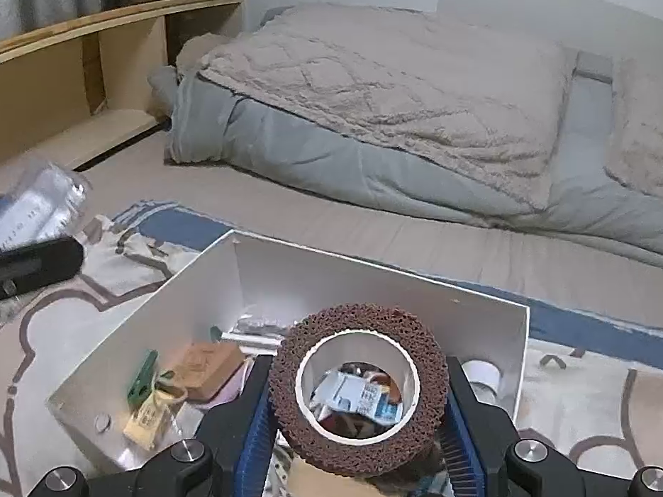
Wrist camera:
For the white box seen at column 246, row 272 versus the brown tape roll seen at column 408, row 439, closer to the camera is the brown tape roll.
